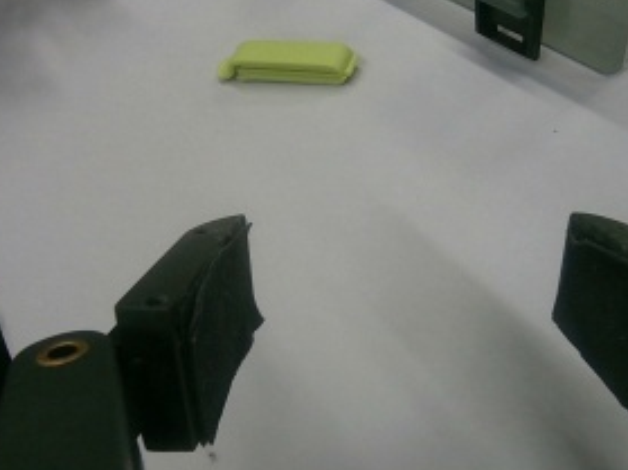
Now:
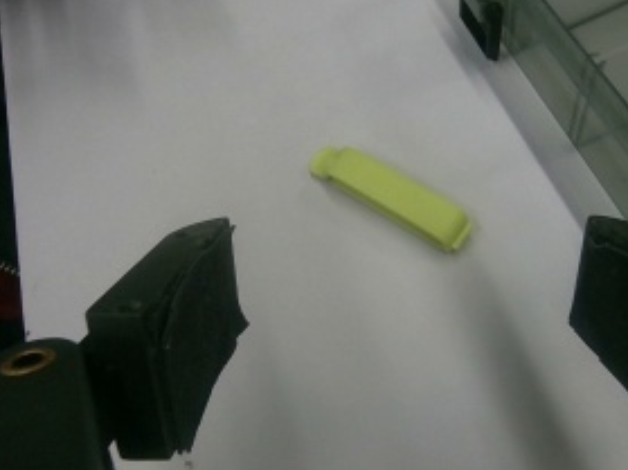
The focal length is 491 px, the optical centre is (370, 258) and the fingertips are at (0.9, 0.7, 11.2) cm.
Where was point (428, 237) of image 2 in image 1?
[325, 74]
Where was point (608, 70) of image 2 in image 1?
out of view
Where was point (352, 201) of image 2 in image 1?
[258, 84]
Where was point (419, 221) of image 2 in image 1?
[314, 62]
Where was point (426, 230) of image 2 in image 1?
[321, 66]
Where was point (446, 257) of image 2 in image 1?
[345, 86]
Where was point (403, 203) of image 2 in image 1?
[297, 56]
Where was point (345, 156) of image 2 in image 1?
[243, 47]
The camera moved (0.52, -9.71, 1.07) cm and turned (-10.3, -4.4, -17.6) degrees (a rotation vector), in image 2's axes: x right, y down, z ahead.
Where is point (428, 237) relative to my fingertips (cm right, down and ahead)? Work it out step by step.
Match in image 1: (325, 74)
Lens distortion: small
Corrected for the turn = (325, 74) rotated by (10.3, 4.4, 17.6) degrees = (437, -34)
Shift in y = -34 - 237 = -271 px
Pixels from centre = -34 - 258 = -292 px
Depth = (focal length × move down - pixels from centre × move ahead) / shift = (491 × (-9.71) - (-292) × 1.07) / (-271) = (-4767.61 - (-312.44)) / (-271) = -4455.17 / (-271) = 16.4 cm
Right of the camera = (x - centre x) × depth / focal length = (428 - 370) × 16.4 / 491 = 1.9 cm
Down from the camera = (y - centre y) × depth / focal length = (237 - 258) × 16.4 / 491 = -0.7 cm
Offset = (right, down, depth) - fingertips = (1.9, -0.7, 16.4) - (0.9, 0.7, 11.2) = (1.0, -1.4, 5.2) cm
If I closed now, would that point be between the fingertips? no
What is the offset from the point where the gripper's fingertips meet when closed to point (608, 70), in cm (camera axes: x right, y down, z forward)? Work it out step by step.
Match in image 1: out of view, so can't triangulate
Depth ≈ 13.7 cm
Right of the camera = (x - centre x) × depth / focal length = (608 - 370) × 13.7 / 491 = 6.6 cm
Down from the camera = (y - centre y) × depth / focal length = (70 - 258) × 13.7 / 491 = -5.2 cm
Offset = (right, down, depth) - fingertips = (6.6, -5.2, 13.7) - (0.9, 0.7, 11.2) = (5.7, -5.9, 2.5) cm
If I closed now, would that point be between the fingertips? no
